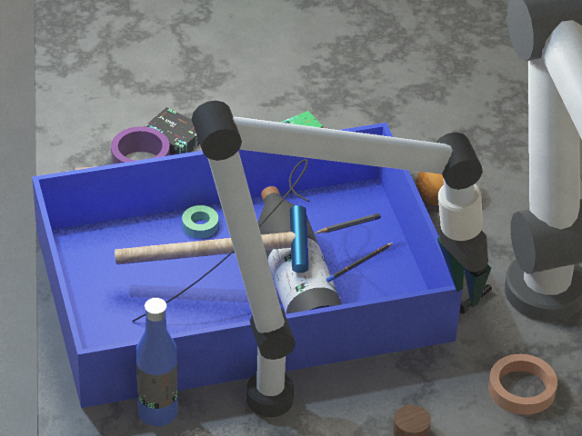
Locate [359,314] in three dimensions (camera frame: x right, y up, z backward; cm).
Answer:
(10.5, -14.8, -302.9)

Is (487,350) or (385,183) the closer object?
(487,350)

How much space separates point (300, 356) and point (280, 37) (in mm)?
827

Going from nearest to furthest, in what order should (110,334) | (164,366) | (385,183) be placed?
(164,366)
(110,334)
(385,183)

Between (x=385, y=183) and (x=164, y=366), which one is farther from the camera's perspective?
(x=385, y=183)

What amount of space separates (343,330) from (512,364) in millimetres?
271

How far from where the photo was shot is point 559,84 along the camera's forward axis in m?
2.894

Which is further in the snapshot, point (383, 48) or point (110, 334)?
point (383, 48)

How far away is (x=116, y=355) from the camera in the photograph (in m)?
2.948

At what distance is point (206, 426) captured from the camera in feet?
9.804

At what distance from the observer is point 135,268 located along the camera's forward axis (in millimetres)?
3223

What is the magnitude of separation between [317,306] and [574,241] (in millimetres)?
413

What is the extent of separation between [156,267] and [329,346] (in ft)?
1.129

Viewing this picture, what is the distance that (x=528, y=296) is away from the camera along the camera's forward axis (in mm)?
3160

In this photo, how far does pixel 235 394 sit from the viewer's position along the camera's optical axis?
303.6 cm

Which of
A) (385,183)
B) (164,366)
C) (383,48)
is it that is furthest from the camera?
(383,48)

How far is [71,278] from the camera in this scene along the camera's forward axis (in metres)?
3.202

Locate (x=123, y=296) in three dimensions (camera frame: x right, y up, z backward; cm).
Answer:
(-26.9, -12.6, -317.6)

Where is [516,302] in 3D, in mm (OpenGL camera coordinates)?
(362, -135, -3170)

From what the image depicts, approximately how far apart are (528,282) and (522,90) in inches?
21.13

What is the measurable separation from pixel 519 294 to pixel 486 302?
62mm

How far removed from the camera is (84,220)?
10.780ft

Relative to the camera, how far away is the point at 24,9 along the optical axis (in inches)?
194.53
